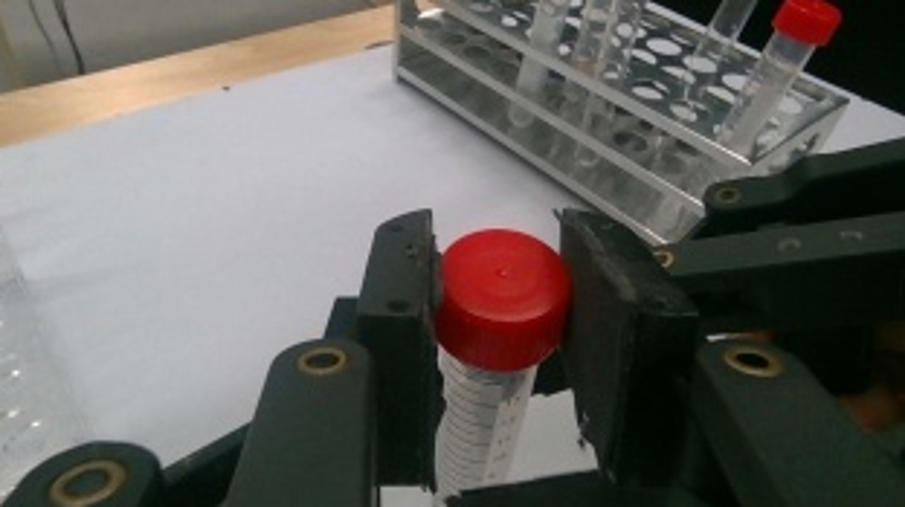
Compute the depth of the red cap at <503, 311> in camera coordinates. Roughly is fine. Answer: 8 cm
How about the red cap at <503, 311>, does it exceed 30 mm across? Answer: no
